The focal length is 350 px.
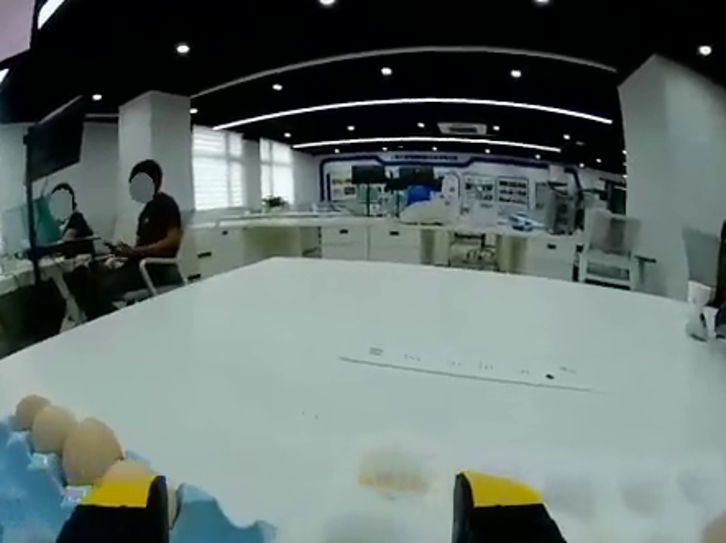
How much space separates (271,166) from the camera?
605.4 centimetres

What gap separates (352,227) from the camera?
8.894 feet

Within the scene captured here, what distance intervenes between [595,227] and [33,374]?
324.8 centimetres

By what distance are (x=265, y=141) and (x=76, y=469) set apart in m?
6.644

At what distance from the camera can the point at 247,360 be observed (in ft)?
1.181

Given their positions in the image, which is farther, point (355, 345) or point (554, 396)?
point (355, 345)

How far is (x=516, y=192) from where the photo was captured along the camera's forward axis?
581.7 centimetres

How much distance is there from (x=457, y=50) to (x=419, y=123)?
265.4cm

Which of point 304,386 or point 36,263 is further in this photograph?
point 36,263

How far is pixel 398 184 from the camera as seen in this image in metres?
5.734

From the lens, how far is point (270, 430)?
238mm

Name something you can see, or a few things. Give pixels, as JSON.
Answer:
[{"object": "white tray", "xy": [600, 529]}]

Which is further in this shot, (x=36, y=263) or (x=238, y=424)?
(x=36, y=263)

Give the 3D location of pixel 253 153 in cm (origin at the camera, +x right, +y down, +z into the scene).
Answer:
(-196.3, -227.9, 604.5)

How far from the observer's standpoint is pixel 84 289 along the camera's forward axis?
156.6cm

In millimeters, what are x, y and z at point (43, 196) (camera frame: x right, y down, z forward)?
(-1416, -421, 1055)

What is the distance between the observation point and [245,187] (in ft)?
19.818

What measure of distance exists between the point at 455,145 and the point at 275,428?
646.1cm
